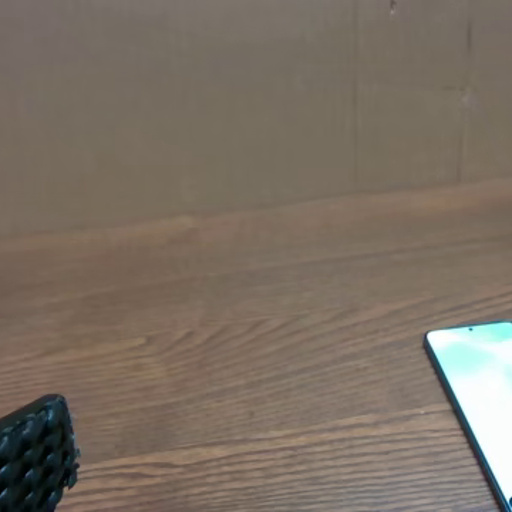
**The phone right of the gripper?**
yep

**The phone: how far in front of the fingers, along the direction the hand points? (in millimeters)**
177

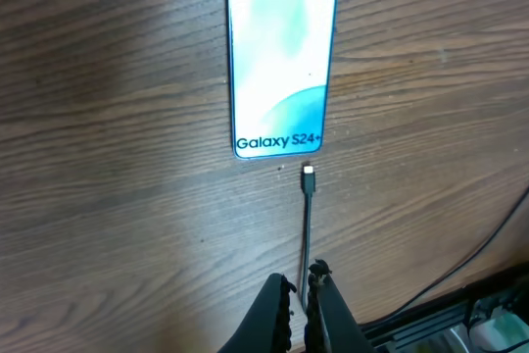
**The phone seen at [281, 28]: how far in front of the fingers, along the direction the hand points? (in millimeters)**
171

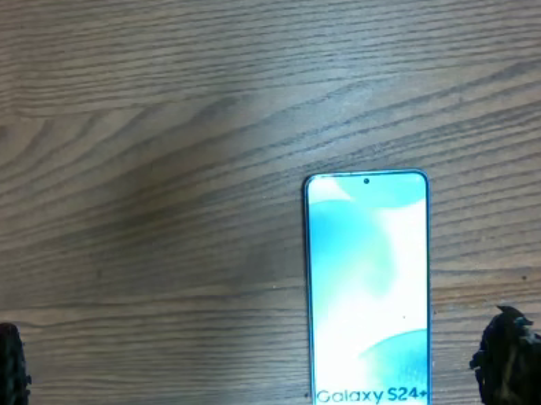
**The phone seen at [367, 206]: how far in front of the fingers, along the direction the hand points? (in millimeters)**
170

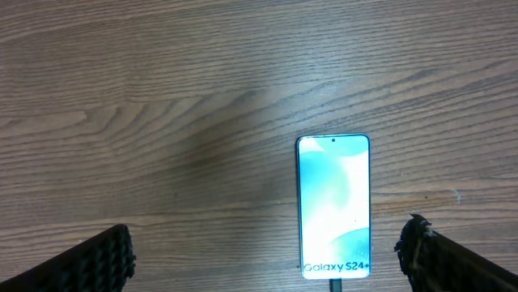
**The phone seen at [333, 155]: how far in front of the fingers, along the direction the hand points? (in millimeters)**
170

